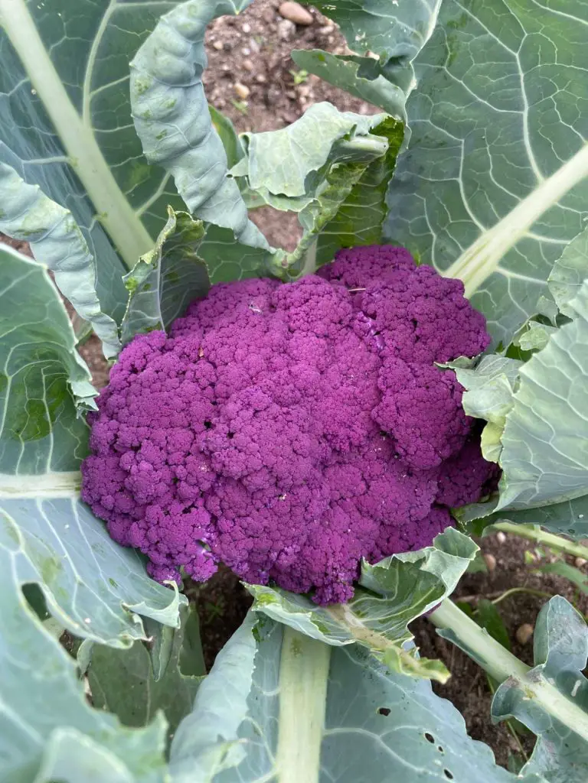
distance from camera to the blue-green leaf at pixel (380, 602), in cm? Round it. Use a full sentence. The estimated depth of the blue-green leaf at pixel (380, 602) from the camera is 41cm.
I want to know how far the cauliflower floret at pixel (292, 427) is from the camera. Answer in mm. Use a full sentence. From the viewpoint of this photo, the cauliflower floret at pixel (292, 427) is 400mm away.
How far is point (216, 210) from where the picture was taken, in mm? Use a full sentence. The z-distance from the camera to point (216, 210) is 410mm.
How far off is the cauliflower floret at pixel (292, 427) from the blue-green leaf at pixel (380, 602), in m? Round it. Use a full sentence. Measured in 3D, the distance from the blue-green leaf at pixel (380, 602) to the cauliflower floret at pixel (292, 427) is 0.09m.
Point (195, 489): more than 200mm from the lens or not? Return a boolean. True
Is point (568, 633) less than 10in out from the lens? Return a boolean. False
